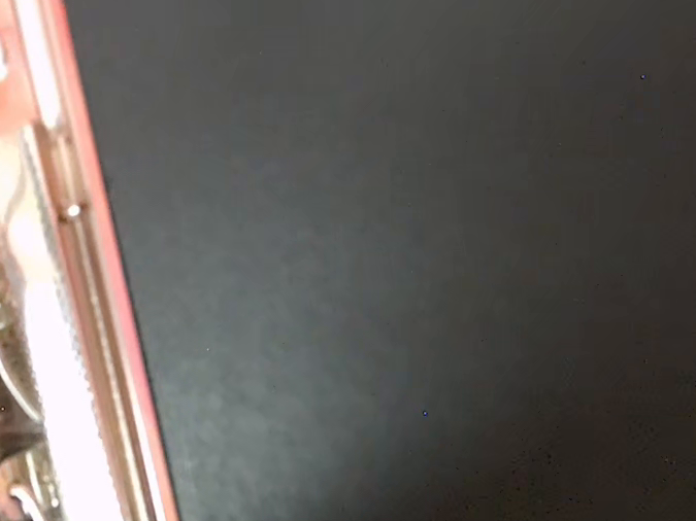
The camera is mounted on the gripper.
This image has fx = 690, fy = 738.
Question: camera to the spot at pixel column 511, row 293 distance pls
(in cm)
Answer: 7.4 cm

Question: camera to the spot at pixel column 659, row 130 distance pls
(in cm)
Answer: 7.1 cm

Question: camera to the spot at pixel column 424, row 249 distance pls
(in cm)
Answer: 7.5 cm

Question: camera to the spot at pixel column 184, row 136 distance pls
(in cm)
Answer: 7.6 cm

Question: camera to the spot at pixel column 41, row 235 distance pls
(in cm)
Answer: 8.0 cm

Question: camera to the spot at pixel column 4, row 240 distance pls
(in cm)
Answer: 8.1 cm

